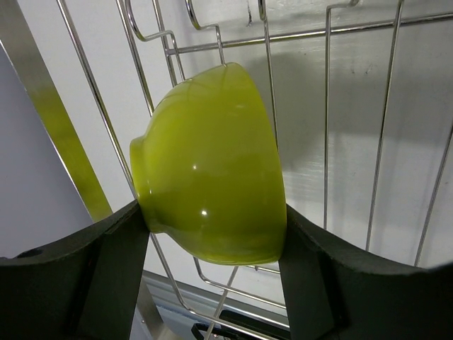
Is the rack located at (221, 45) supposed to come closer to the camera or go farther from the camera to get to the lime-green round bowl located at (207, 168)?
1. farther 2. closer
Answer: 2
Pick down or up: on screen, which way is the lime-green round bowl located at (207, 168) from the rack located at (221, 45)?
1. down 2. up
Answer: 1
